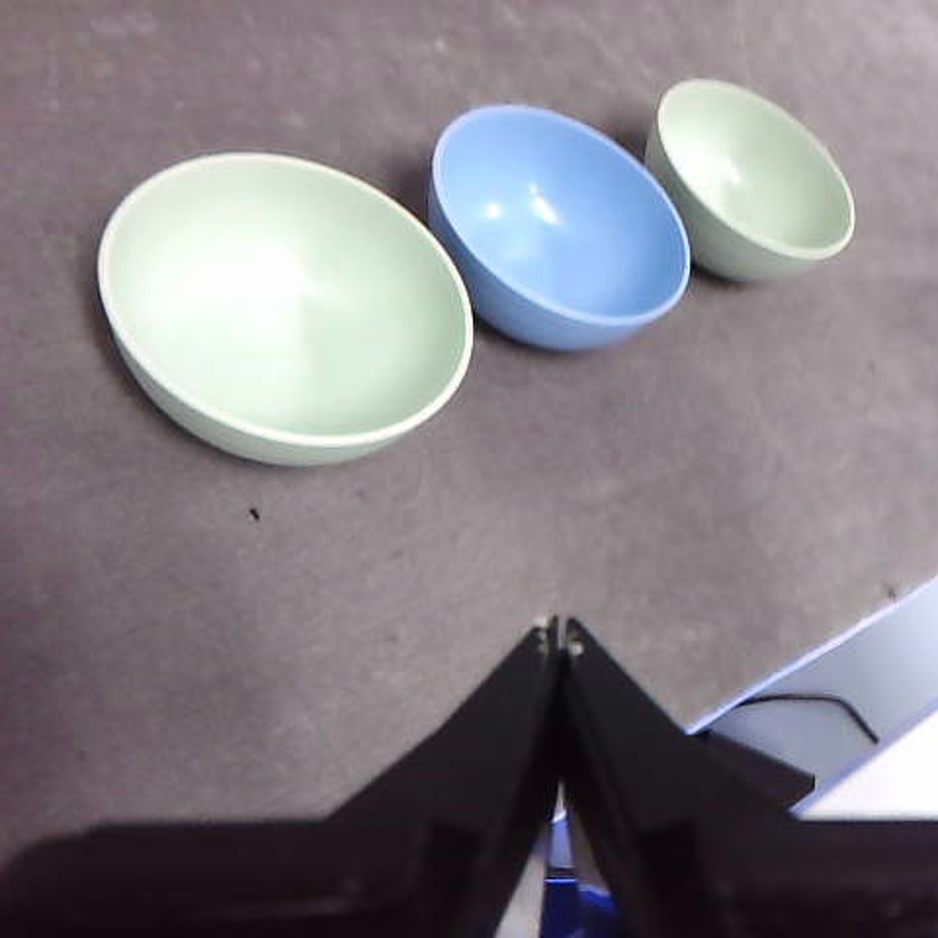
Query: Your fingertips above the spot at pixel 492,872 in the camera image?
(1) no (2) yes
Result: 2
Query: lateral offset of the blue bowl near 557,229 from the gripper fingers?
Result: left 0.1 cm
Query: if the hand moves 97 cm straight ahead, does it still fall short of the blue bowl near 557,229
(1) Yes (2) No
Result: 2
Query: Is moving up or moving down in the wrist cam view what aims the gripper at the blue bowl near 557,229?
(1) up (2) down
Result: 1
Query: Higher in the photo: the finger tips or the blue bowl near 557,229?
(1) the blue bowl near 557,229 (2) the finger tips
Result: 1
